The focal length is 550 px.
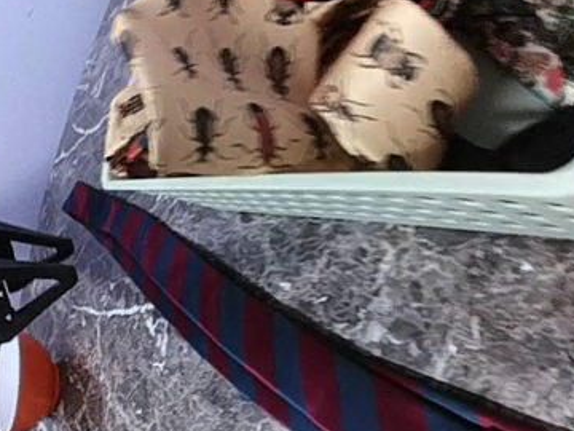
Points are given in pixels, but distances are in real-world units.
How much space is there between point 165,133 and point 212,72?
0.035 meters

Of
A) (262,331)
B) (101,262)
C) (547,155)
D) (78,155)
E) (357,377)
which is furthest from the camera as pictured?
(78,155)

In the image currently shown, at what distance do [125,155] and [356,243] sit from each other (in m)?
0.144

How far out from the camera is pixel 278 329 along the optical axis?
27.8cm

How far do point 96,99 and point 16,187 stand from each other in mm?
228

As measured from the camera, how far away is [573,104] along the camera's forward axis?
0.570 ft

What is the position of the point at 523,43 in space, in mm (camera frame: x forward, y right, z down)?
(199, 94, -71)

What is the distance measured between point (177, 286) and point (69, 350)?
252 mm

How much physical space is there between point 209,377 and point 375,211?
168mm

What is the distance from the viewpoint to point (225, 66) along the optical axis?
193 mm

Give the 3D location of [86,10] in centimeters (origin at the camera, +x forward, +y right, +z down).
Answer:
(84.7, -34.3, -34.8)

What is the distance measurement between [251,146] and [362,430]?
0.124 metres

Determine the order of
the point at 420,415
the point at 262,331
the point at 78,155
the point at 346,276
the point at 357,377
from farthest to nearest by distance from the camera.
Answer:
the point at 78,155
the point at 262,331
the point at 346,276
the point at 357,377
the point at 420,415

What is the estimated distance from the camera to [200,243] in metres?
0.375

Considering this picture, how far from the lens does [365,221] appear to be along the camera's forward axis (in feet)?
0.849

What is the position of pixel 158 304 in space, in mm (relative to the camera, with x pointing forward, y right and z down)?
(385, -94, 63)

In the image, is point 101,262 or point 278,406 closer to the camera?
point 278,406

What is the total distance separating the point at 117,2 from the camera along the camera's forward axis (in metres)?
0.780

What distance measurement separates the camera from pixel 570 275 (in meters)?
0.177

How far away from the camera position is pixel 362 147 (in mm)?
162

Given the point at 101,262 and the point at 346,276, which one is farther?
the point at 101,262

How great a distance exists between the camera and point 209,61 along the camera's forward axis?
0.189 meters

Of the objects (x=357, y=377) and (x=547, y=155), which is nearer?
(x=547, y=155)
